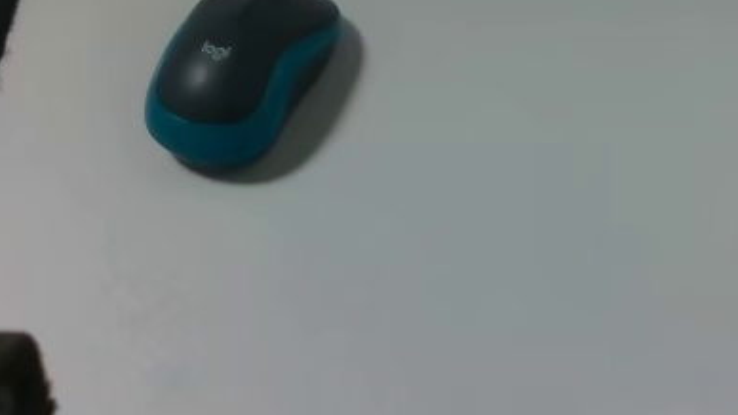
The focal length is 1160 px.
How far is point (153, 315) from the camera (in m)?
0.420
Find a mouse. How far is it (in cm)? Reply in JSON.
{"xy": [244, 77], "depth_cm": 44.3}
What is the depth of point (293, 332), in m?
0.415
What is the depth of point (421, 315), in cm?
42.0
